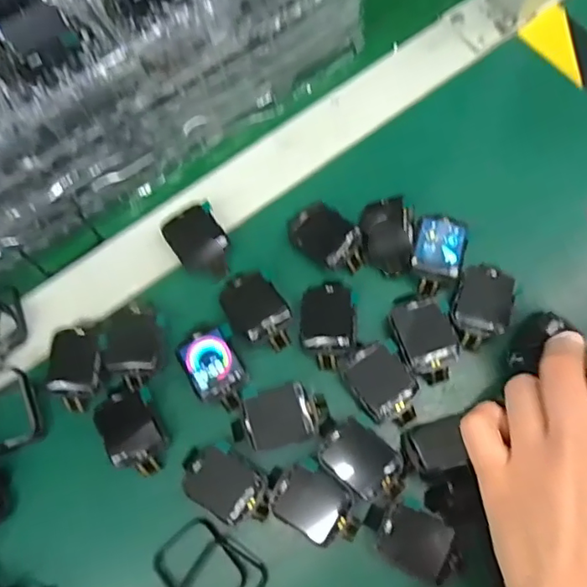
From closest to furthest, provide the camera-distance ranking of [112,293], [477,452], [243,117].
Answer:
[477,452] < [112,293] < [243,117]

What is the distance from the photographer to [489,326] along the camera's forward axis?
0.317 m

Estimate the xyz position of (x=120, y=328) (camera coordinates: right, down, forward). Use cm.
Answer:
(-10.1, 2.0, 32.4)

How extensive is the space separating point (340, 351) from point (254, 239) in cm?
9.2

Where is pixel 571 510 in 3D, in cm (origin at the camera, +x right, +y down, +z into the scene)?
(11.1, 8.6, 22.1)

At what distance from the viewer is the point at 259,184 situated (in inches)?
14.60

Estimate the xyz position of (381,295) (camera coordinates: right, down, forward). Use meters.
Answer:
(0.055, 0.001, 0.343)

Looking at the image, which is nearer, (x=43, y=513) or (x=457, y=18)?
(x=43, y=513)

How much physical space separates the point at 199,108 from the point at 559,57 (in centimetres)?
25.2

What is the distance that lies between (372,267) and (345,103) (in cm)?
12.3

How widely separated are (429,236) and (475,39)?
16.5cm

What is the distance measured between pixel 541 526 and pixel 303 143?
0.266m

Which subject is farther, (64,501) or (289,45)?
(289,45)

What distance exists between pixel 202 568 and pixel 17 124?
0.849 feet

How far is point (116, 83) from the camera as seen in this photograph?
307 millimetres

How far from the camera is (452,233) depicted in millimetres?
334

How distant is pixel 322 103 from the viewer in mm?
385

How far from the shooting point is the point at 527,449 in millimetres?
244

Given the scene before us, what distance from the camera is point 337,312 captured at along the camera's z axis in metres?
0.323

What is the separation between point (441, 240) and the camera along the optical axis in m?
0.332

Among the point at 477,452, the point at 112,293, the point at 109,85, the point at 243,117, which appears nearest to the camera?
the point at 477,452

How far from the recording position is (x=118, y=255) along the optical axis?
1.147 feet

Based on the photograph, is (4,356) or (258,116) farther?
(258,116)
